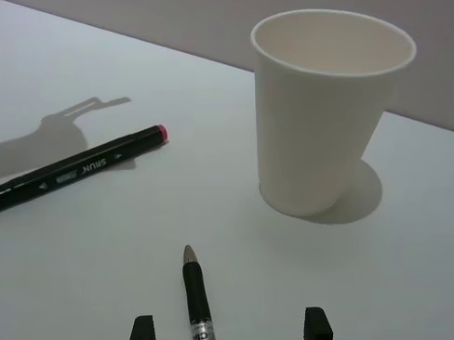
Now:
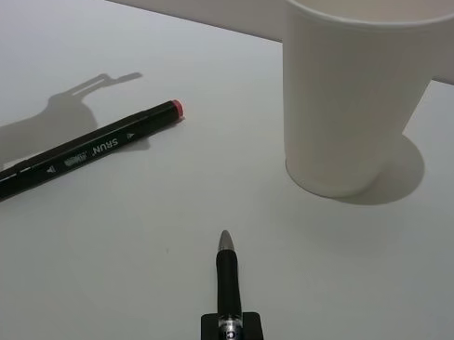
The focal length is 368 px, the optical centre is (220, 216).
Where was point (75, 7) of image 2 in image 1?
[68, 33]
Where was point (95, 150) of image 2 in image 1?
[85, 168]
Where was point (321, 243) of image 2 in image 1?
[288, 257]
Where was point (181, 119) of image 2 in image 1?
[166, 142]
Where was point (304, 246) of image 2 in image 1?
[273, 260]
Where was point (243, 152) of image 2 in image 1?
[221, 174]
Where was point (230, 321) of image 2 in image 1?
[202, 324]
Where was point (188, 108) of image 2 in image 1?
[172, 132]
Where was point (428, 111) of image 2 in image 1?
[387, 141]
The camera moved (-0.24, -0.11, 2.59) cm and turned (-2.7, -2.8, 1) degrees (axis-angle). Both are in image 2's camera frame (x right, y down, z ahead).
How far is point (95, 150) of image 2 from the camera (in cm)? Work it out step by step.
In image 1: (85, 168)
Lens distortion: small
Without the rotation = (85, 168) rotated by (2.7, 2.8, -1) degrees = (103, 153)
Parallax in x = 103 − 95 = 8 px, too small to triangulate
Estimated depth ≈ 26.6 cm
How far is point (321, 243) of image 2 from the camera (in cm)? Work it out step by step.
In image 1: (288, 257)
Lens distortion: small
Without the rotation = (288, 257) rotated by (2.7, 2.8, -1) degrees = (307, 238)
Parallax in x = 307 − 321 = -14 px
Pixels from centre = 307 − 220 = 87 px
Depth = (focal length × move right − pixels from centre × move ahead) ÷ parallax = (368 × (-0.24) − 87 × 2.59) ÷ (-14) = (-88.32 − 225.33) ÷ (-14) = -313.65 ÷ (-14) = 22.4 cm
